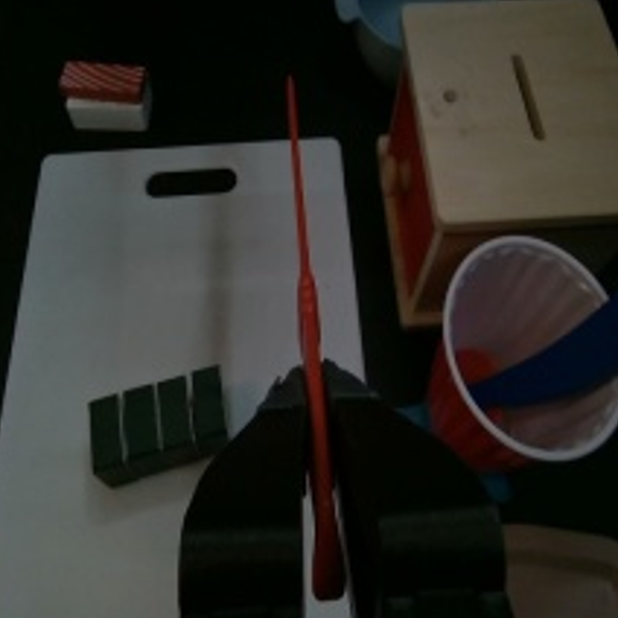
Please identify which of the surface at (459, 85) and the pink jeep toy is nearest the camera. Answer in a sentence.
This photo doesn't show any pink jeep toy.
Camera distance of the small striped red toy? Answer in a sentence.
I'd estimate 16.5 inches.
